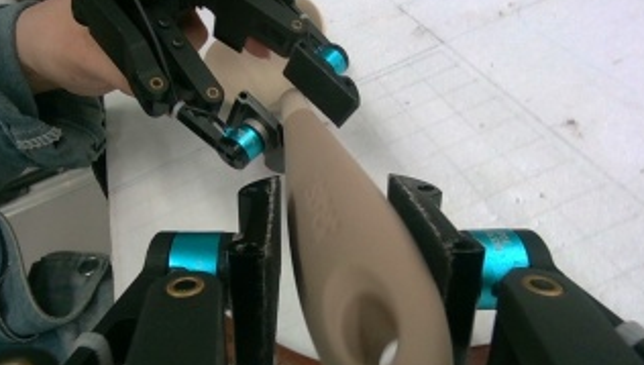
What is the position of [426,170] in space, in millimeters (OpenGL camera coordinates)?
(56, 6, -244)

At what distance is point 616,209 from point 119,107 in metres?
0.339

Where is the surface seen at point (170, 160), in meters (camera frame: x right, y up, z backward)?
(-0.103, 0.015, -0.295)

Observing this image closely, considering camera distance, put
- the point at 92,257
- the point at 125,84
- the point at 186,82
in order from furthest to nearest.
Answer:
the point at 92,257 > the point at 125,84 > the point at 186,82

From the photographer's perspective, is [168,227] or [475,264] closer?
[475,264]

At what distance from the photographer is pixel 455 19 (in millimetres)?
329

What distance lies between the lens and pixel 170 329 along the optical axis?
56 mm

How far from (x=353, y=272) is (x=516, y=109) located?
0.713 feet

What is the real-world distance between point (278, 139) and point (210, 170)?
10.6 cm

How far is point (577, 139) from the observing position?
0.778 ft

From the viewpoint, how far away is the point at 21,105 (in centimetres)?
24.5

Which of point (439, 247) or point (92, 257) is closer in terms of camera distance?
point (439, 247)

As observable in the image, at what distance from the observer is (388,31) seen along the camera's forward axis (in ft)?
1.107

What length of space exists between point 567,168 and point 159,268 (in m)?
0.214

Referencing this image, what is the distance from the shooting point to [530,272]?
6.9 cm

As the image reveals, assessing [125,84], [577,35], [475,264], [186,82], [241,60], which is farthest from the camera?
[577,35]

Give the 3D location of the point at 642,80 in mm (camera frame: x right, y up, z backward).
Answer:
(173, 55, -254)

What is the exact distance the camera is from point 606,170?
221 millimetres

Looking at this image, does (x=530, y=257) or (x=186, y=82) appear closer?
(x=530, y=257)

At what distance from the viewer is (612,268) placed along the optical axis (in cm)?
19.0

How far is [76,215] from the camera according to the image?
4.227 feet

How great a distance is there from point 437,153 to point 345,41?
0.451 feet
